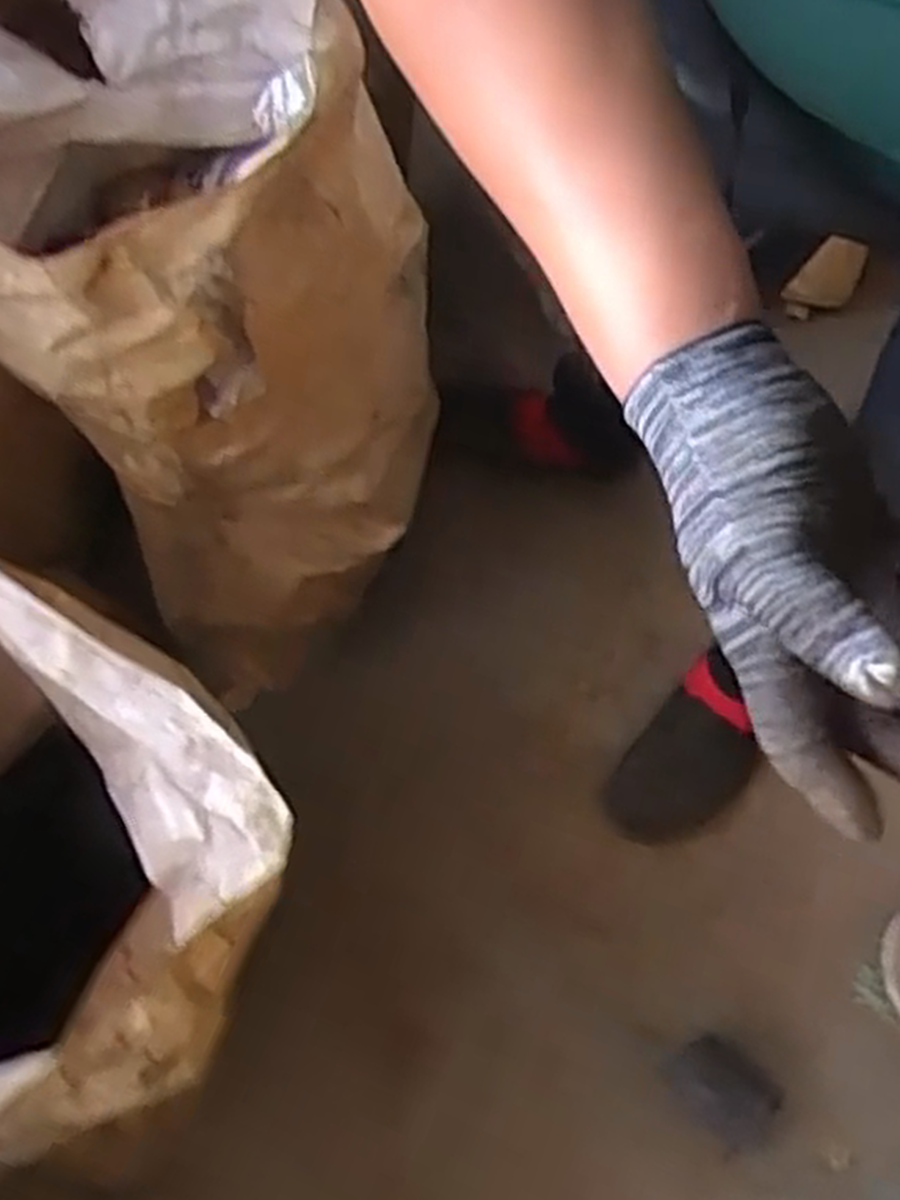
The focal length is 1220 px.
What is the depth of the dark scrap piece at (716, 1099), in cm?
109.7
